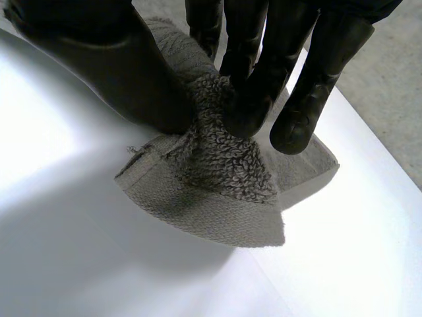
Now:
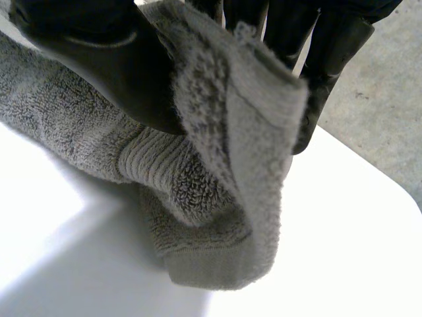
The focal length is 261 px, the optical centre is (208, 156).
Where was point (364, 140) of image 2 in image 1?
[418, 161]
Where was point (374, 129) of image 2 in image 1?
out of view
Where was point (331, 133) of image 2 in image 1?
[386, 144]
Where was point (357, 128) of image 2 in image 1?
[415, 147]
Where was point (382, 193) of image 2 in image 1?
[417, 219]
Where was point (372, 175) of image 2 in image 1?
[413, 198]
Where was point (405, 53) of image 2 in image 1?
out of view
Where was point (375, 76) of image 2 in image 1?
out of view
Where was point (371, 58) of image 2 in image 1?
out of view
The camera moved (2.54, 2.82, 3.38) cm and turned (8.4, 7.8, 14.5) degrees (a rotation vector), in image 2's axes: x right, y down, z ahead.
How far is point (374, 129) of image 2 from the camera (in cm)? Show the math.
Match in image 1: out of view, so can't triangulate
Depth ≈ 58.6 cm
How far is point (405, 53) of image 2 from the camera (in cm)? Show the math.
Match in image 1: out of view, so can't triangulate
Depth ≈ 51.5 cm
